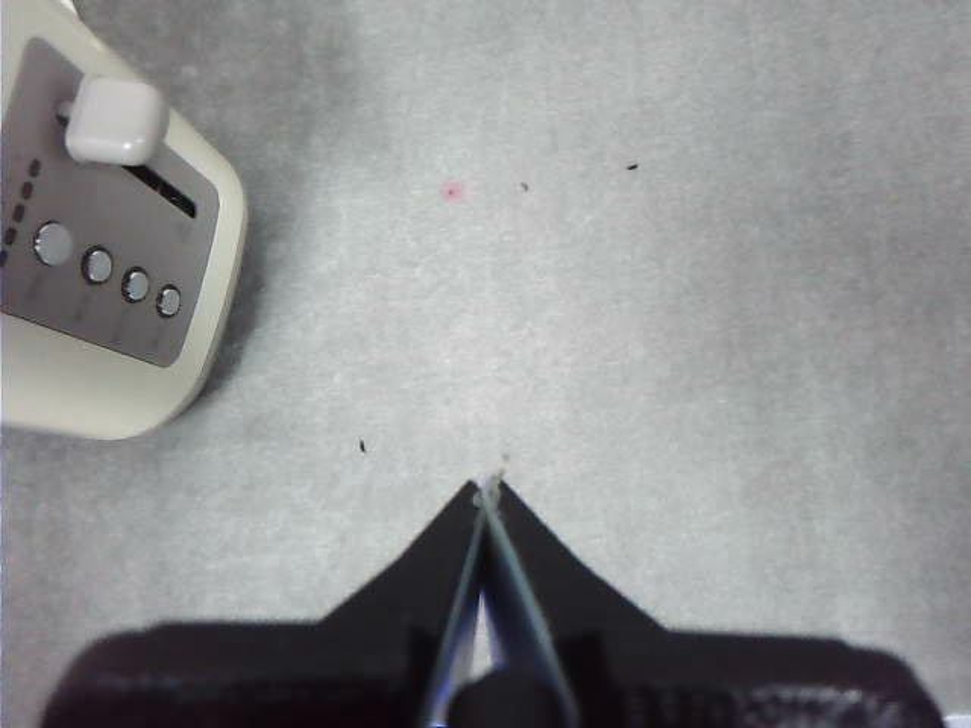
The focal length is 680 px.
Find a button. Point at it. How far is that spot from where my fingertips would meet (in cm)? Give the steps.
Where the fingertips would meet: at (496, 493), depth ≈ 13.4 cm
Button: at (52, 241), depth ≈ 22.0 cm
Forward = object depth − fingertip depth = 22.0 − 13.4 = 8.6 cm
Right of the fingertips ≈ -14.2 cm
Down from the fingertips ≈ -6.4 cm
Distance = √(forward² + right² + down²) = √(8.6² + (-14.2)² + (-6.4)²) = 17.8 cm
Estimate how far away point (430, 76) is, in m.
0.358
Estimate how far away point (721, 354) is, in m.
0.305
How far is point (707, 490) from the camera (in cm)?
29.4
